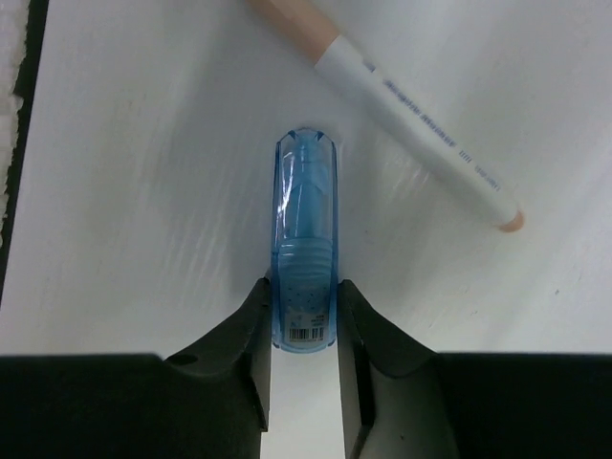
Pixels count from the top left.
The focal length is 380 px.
Question: Which has the larger depth value, the surface at [364, 338] or the surface at [274, 93]?
Answer: surface at [274, 93]

Question: From the camera, how far is the surface at [480, 81], in cm? Leave out the unit.
Answer: 12.4

Question: Between the surface at [364, 338] and the surface at [274, 93], what's the distance, in cm? Leave out the unit.
Answer: 8.4

Question: Depth of the surface at [46, 60] from the viewer, in cm? Leave out the unit.
Answer: 12.0

Question: Estimate how far the surface at [264, 39] lies from the surface at [557, 203] in the physical scene. Report lengths in cm. Leave out the unit.
Answer: 12.0

Question: How far is the surface at [557, 203] from where the picture was taken, in cm? Leave out the unit.
Answer: 13.9

